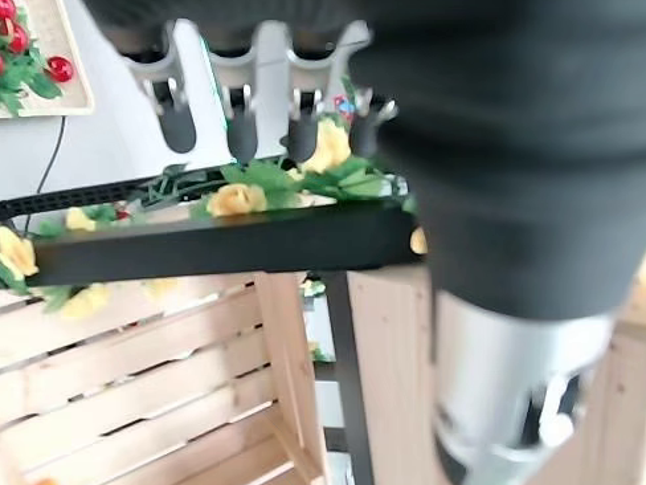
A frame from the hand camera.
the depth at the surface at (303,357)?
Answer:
508 mm
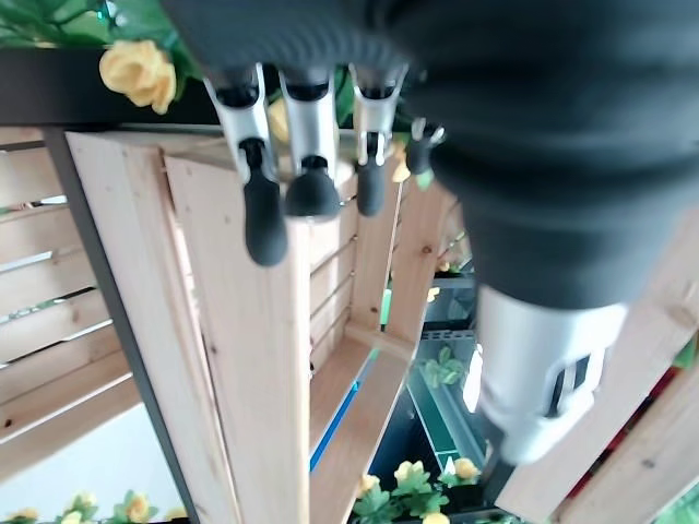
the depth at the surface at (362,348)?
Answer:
730 mm
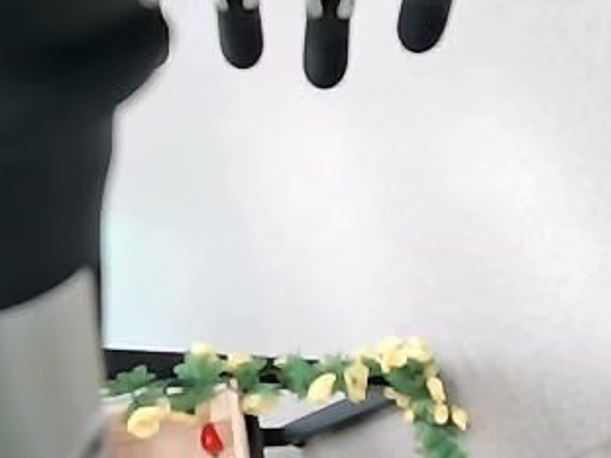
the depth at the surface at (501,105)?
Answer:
790 mm
